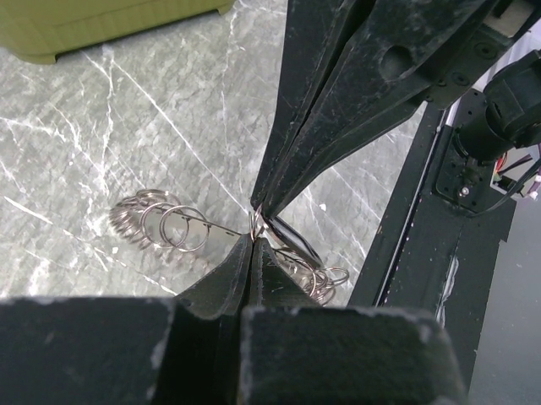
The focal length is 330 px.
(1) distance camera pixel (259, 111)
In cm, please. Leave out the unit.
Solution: 45
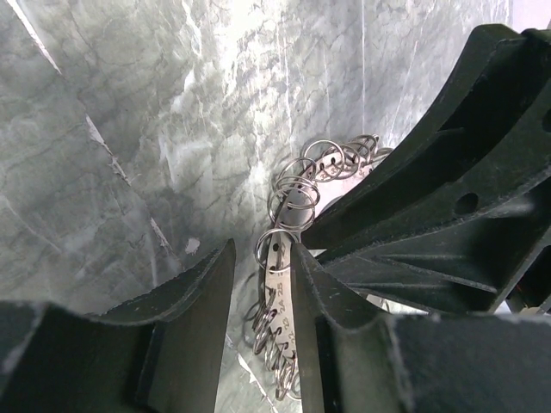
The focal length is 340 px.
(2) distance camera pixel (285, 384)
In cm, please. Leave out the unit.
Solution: 20
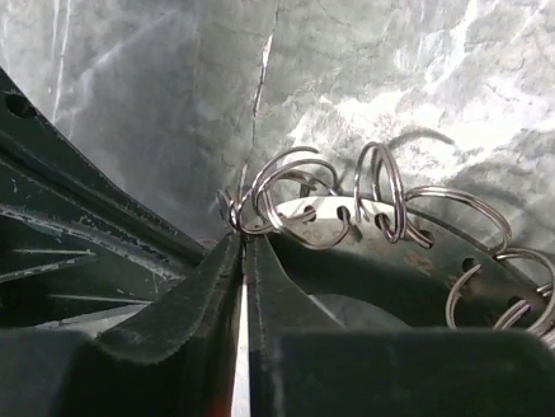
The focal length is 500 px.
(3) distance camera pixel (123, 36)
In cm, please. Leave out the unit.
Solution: 19
